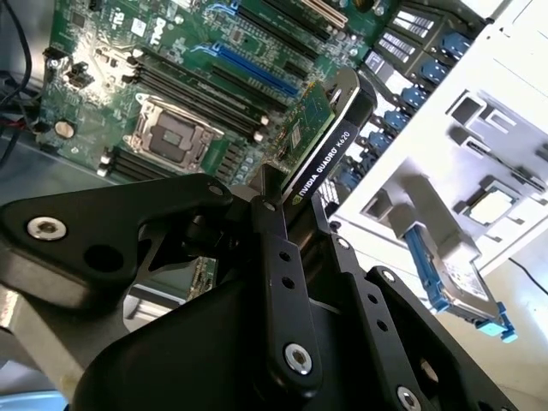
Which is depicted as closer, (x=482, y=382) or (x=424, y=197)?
(x=482, y=382)

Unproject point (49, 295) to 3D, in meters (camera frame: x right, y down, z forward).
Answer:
(-0.042, 0.017, 0.062)

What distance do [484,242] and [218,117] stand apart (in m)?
0.438

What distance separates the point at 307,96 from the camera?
0.160 m

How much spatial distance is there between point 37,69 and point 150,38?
0.138 m

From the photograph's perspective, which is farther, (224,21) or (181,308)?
(224,21)

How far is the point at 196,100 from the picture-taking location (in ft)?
1.210

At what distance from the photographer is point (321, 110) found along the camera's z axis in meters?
0.134

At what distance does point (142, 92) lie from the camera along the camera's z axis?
366 millimetres

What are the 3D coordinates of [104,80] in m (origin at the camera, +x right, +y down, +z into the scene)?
(-0.180, -0.133, 0.360)

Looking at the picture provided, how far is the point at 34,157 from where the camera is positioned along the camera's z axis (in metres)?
0.392

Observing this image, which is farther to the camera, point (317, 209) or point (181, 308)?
point (317, 209)

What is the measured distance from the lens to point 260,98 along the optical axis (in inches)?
14.45

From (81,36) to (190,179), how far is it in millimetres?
329

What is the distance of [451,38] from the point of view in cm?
22.8

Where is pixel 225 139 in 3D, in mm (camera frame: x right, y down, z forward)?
(-55, -77, 396)

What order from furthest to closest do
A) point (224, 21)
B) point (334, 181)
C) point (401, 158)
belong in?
point (224, 21), point (334, 181), point (401, 158)

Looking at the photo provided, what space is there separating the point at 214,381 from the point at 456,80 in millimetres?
227

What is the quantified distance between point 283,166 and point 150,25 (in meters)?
0.276

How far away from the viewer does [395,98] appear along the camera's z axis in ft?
0.851

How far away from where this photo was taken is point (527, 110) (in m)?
0.396

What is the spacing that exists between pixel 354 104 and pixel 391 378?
0.290ft

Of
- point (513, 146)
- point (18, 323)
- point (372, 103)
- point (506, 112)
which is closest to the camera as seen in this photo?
point (18, 323)
